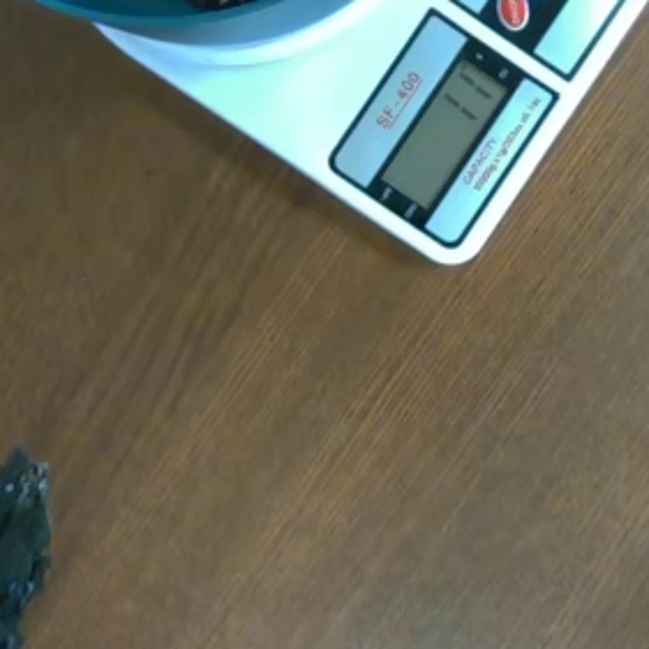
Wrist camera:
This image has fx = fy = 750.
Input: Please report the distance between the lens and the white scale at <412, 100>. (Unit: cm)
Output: about 26.8 centimeters
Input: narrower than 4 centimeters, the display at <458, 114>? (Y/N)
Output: Y
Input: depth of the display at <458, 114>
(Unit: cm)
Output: about 26.9 centimeters
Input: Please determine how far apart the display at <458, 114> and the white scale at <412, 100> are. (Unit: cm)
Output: about 1.7 centimeters
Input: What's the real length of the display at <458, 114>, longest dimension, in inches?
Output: about 2.0 inches
